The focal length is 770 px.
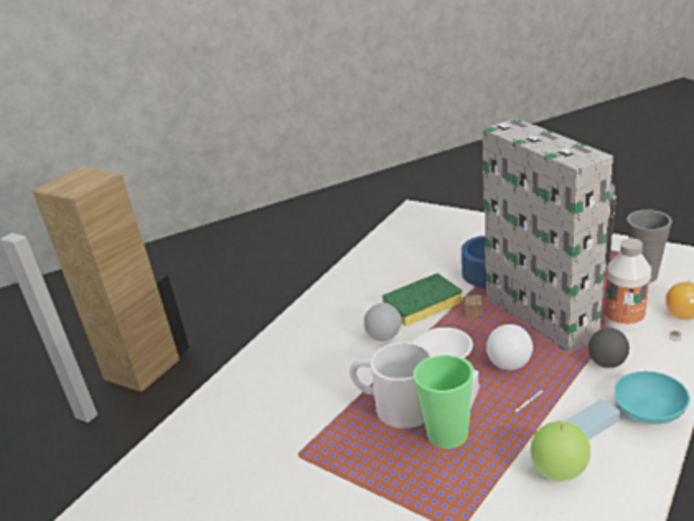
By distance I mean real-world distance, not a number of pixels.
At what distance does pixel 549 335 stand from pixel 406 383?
0.885 feet

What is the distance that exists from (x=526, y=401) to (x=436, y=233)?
1.624 ft

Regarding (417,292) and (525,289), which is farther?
(417,292)

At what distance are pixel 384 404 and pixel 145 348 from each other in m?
1.690

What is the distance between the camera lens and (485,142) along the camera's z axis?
1069 mm

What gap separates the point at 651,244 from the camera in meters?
1.142

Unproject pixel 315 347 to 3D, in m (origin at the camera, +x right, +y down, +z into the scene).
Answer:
(-0.046, 0.130, 1.152)

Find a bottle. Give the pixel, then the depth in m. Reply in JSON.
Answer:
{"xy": [627, 289], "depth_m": 1.046}

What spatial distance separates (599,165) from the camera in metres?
0.935

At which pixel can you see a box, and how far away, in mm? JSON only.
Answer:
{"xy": [595, 417], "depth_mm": 913}

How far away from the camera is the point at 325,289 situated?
1.290 m

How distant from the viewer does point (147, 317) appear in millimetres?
2492

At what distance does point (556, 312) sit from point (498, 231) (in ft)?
0.488

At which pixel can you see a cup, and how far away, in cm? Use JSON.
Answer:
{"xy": [445, 404], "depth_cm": 88.3}

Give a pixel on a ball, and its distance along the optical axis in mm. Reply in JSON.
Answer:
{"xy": [609, 348], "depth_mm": 986}

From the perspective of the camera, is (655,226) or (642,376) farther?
(655,226)

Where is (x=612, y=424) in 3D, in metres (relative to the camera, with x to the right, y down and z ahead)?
(0.332, 0.205, 0.923)

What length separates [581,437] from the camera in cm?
83.6

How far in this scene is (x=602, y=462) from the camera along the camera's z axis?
0.875 m

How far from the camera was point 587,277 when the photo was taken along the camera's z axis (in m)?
1.012
